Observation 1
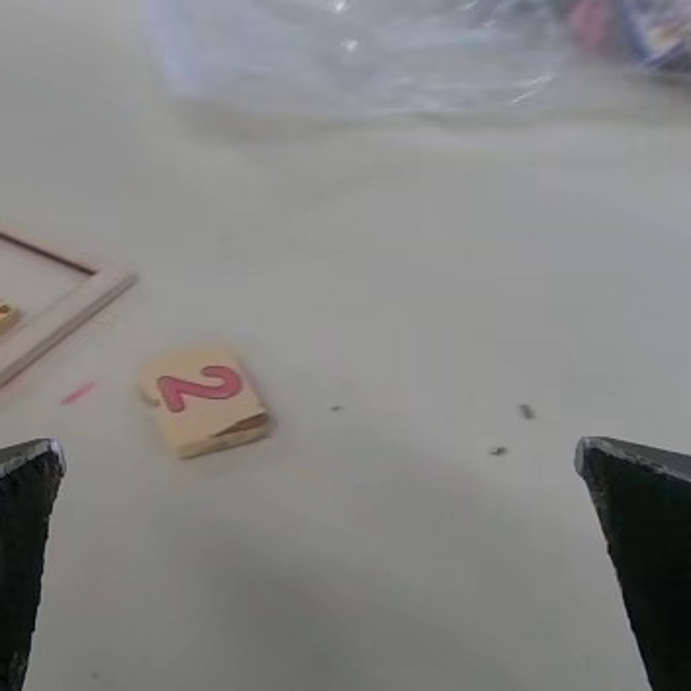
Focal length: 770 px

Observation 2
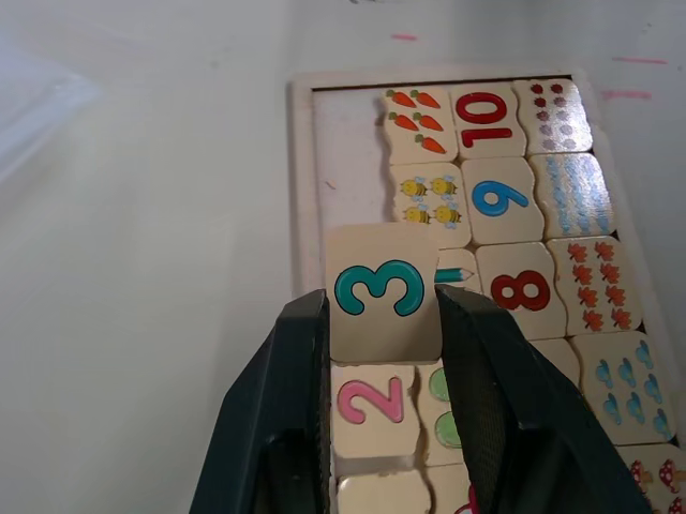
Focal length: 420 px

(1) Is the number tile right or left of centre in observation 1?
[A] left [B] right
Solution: [A]
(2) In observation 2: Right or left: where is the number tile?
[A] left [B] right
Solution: [B]
